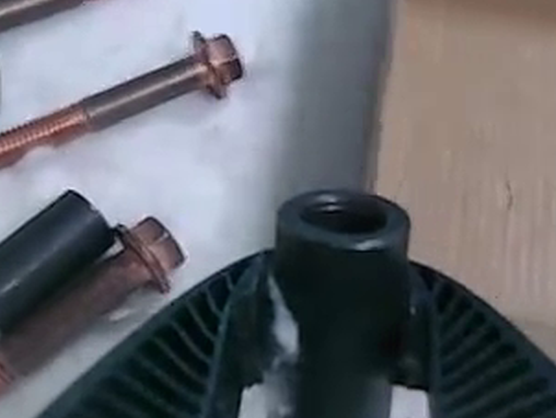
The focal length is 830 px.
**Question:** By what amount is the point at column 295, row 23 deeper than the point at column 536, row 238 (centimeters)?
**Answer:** 3.6 centimeters.

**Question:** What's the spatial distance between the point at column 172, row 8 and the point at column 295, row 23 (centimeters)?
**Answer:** 3.7 centimeters.

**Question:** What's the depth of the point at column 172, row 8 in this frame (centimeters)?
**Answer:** 25.1 centimeters.

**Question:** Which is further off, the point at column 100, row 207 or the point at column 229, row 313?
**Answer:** The point at column 100, row 207.

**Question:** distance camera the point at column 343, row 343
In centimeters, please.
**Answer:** 11.9 centimeters.

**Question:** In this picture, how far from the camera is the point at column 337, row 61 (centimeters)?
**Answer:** 24.3 centimeters.

